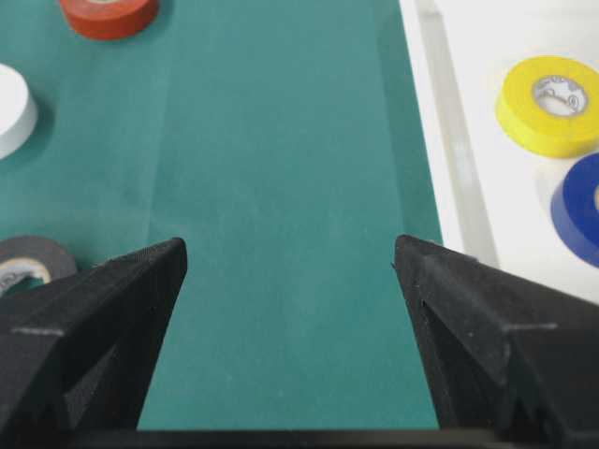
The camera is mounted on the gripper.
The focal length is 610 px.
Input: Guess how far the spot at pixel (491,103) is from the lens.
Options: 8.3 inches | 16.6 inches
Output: 16.6 inches
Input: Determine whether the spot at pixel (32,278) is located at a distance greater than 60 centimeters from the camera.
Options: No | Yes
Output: No
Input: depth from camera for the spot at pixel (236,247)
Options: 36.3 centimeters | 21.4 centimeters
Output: 36.3 centimeters
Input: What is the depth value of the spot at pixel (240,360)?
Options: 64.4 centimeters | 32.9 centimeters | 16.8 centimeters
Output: 32.9 centimeters
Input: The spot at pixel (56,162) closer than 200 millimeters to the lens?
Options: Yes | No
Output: No
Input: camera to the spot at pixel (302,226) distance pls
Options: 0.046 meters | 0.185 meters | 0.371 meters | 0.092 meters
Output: 0.371 meters
